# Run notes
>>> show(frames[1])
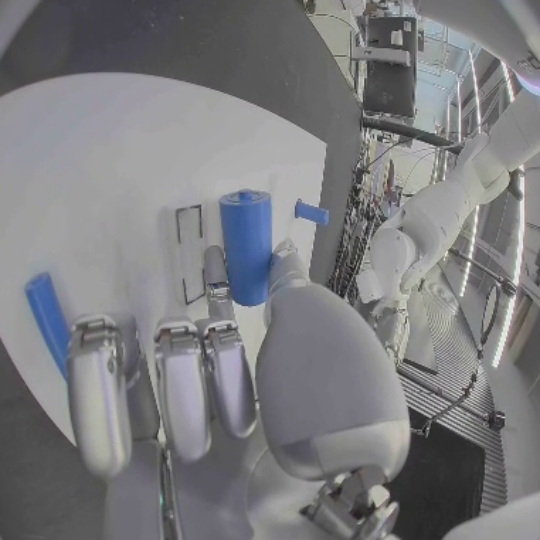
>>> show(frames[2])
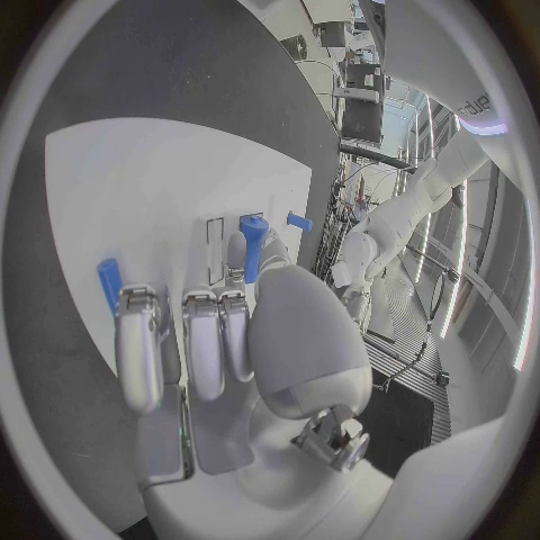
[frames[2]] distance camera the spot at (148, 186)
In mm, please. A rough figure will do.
83
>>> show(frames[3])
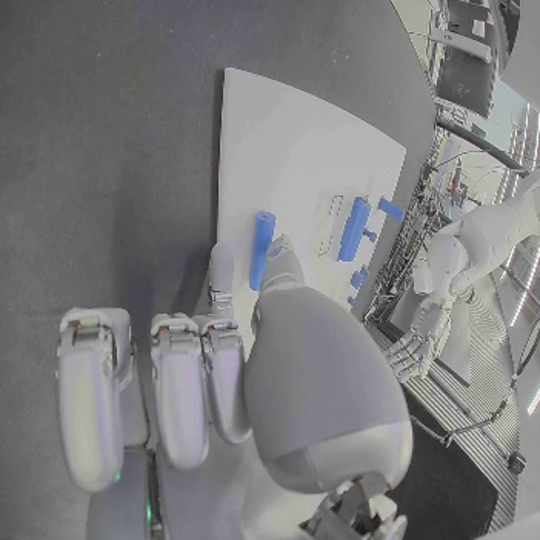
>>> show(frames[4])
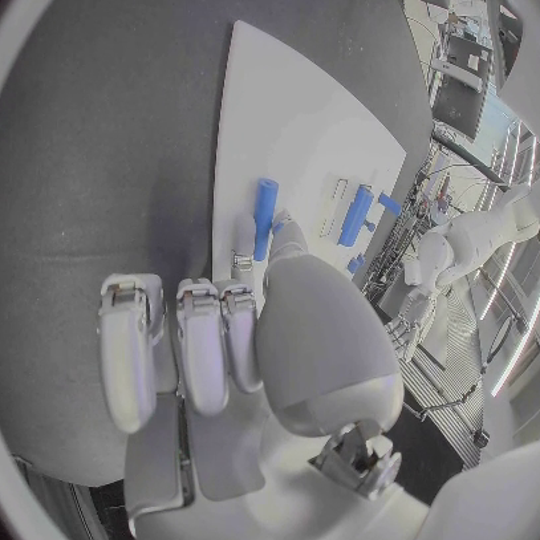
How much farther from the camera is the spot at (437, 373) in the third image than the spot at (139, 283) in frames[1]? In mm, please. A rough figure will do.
682
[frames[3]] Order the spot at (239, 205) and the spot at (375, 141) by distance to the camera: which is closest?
spot at (239, 205)
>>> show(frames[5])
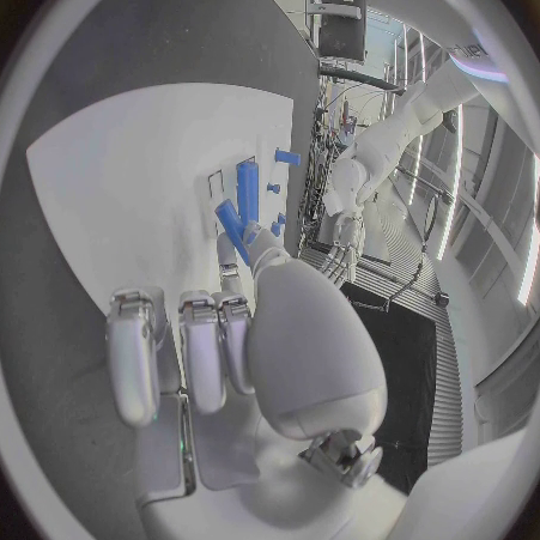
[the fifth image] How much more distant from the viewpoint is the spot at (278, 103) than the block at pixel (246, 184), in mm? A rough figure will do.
60
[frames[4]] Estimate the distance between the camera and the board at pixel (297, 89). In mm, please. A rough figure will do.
96
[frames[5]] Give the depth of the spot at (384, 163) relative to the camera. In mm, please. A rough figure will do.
284
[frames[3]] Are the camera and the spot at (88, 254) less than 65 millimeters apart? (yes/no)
no
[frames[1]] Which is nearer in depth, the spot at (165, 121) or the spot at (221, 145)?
spot at (165, 121)
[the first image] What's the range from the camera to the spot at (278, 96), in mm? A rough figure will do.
177
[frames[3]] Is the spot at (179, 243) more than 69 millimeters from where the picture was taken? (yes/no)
yes
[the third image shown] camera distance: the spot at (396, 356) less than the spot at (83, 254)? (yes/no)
no
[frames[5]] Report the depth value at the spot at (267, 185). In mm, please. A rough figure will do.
265
